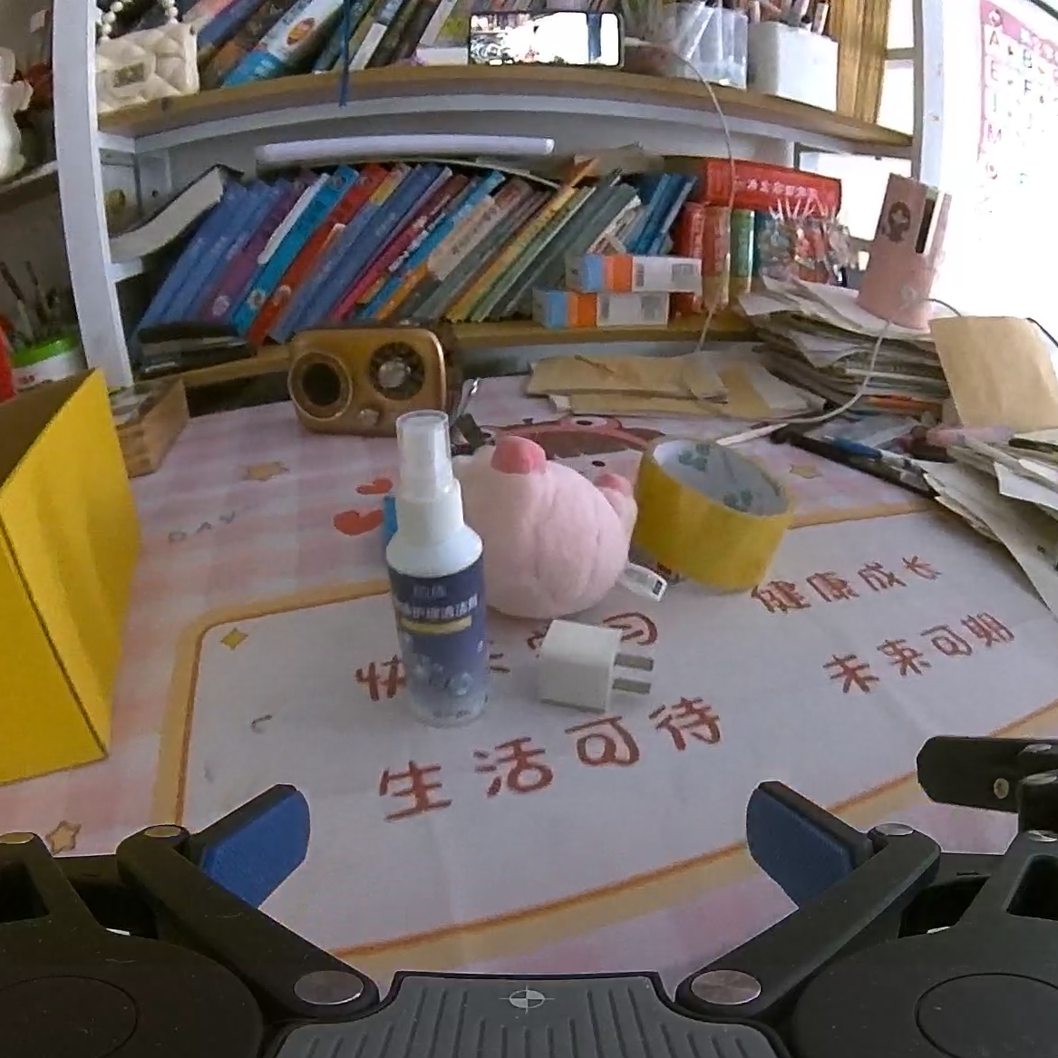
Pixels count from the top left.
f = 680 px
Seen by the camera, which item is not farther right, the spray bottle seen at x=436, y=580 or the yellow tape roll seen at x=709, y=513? The spray bottle
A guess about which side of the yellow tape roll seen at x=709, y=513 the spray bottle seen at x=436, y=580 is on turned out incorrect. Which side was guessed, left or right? Right
